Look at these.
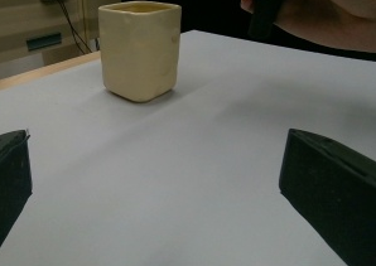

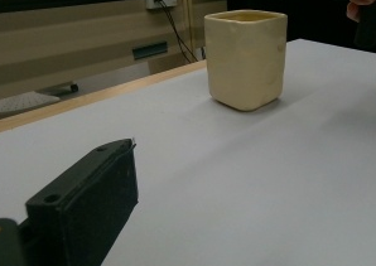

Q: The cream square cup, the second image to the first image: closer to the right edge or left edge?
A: Left edge.
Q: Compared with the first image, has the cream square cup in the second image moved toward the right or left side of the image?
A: Right.
